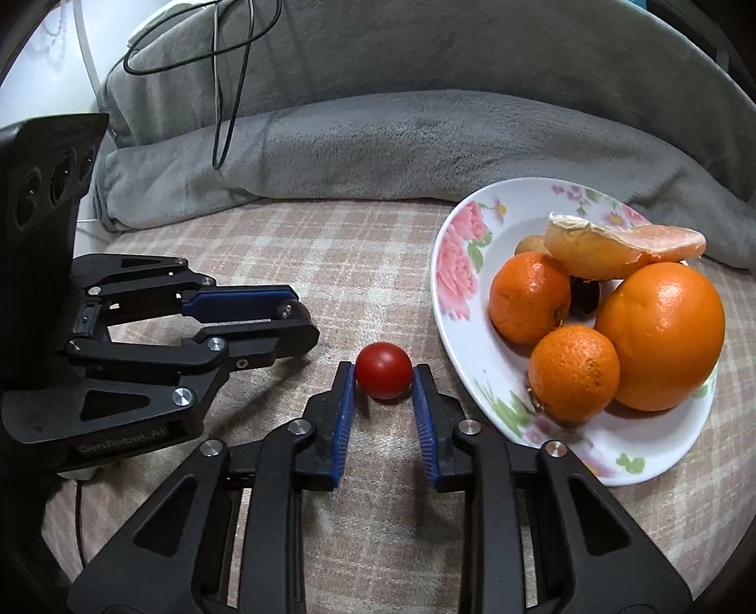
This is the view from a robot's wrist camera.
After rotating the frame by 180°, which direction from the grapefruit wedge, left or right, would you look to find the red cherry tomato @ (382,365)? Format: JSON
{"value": "right"}
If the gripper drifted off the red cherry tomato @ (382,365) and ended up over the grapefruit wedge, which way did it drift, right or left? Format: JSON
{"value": "right"}
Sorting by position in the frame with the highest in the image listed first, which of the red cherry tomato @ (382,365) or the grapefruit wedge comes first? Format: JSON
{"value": "the grapefruit wedge"}
